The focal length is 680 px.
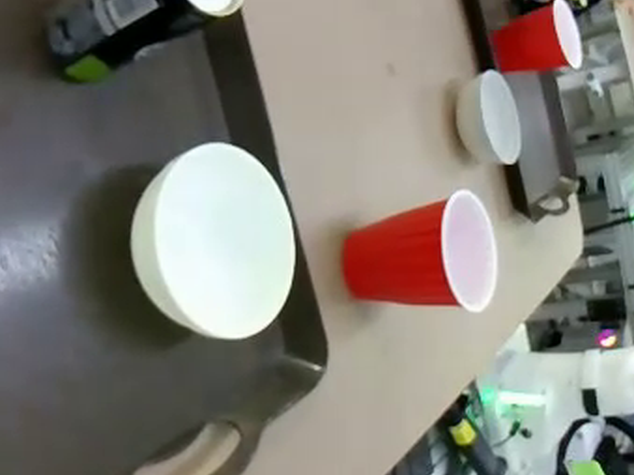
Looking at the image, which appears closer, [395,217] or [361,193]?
[395,217]

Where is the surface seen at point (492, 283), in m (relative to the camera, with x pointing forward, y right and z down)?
(0.567, 0.150, 0.039)

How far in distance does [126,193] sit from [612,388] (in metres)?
0.893

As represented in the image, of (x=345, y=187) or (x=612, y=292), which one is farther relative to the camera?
(x=612, y=292)

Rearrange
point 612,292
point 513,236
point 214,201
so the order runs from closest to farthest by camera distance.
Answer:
1. point 214,201
2. point 513,236
3. point 612,292

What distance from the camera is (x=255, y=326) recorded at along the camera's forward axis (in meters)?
0.391

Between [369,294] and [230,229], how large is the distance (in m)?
0.202

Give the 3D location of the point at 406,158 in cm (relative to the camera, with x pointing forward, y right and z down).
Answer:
(68.4, 9.1, -8.1)

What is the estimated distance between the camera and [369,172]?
2.043 ft

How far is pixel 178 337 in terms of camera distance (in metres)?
0.416

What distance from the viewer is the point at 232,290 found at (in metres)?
0.385

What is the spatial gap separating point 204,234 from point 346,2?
0.350 m

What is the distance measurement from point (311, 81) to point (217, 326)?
27.4 cm

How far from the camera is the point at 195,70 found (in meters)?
0.455

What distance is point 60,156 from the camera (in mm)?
361

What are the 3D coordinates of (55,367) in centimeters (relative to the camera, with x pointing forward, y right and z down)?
(34.3, -14.1, 7.0)

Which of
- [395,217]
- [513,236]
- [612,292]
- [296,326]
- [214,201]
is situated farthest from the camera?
[612,292]

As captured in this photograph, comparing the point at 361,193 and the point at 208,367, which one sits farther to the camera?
the point at 361,193

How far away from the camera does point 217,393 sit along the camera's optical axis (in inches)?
17.19

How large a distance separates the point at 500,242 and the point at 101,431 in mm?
626

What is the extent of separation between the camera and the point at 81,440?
0.349 meters

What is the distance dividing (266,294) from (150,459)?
12.2 centimetres

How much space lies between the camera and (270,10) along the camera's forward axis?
530 mm
